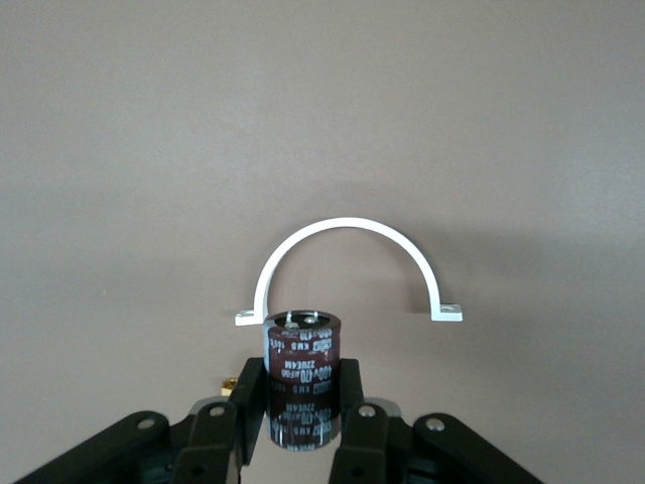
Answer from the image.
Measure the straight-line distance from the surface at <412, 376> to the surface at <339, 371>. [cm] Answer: 23.9 cm
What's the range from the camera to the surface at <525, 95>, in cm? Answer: 32.6 cm
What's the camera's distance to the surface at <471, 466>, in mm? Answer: 92 mm
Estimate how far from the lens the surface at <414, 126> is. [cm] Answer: 33.7 cm
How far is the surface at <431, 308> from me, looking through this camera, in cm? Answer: 33.1 cm
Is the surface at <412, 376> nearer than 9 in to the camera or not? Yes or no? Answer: No
